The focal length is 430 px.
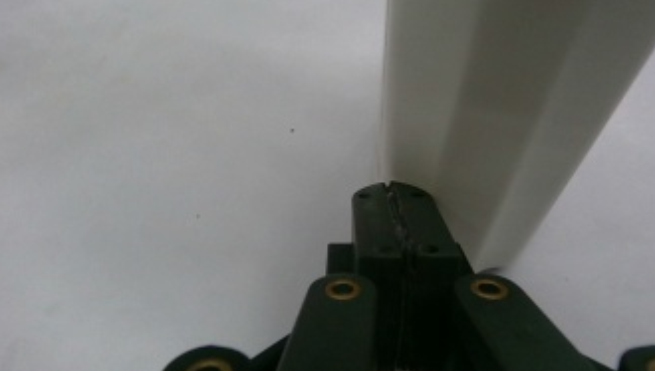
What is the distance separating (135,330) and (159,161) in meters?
0.061

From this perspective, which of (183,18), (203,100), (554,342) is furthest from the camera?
(183,18)

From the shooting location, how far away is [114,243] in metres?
0.144

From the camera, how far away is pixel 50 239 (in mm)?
147

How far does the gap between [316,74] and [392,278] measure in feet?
0.395

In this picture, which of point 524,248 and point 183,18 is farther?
point 183,18

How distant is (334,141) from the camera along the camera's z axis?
6.27 inches

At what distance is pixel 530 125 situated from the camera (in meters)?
0.087

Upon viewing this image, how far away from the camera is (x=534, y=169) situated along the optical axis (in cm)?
9.7

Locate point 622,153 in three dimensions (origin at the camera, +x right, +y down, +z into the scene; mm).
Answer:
(104, -11, 146)

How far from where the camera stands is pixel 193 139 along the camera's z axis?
16.5cm

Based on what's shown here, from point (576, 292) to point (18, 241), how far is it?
17.7 centimetres

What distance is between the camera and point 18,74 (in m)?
0.195

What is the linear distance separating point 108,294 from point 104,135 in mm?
67

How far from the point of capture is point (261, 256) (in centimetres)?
13.7

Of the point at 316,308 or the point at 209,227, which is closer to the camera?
the point at 316,308

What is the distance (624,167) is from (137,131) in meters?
0.178

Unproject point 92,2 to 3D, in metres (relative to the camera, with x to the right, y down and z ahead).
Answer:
(-0.116, -0.090, 0.221)

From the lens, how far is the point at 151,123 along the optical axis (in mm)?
172

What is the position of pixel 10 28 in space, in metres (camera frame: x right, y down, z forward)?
(-0.151, -0.075, 0.214)

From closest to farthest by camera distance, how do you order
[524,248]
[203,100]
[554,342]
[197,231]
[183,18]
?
[554,342] < [524,248] < [197,231] < [203,100] < [183,18]

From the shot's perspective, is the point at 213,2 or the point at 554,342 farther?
the point at 213,2

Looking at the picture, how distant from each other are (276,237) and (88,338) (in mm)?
61
